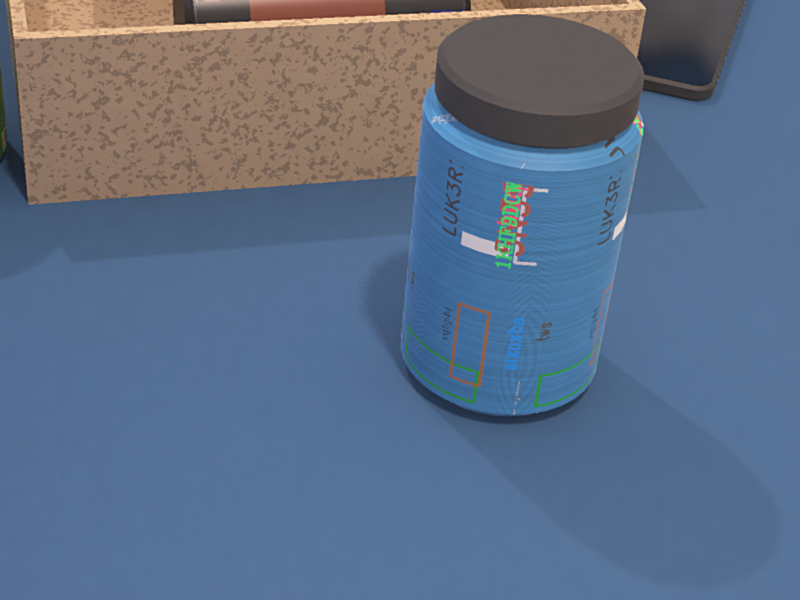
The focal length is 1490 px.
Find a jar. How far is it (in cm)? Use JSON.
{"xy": [519, 211], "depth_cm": 46.9}
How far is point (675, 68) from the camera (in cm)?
73.4
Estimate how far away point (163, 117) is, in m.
0.603
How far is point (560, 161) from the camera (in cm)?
46.1
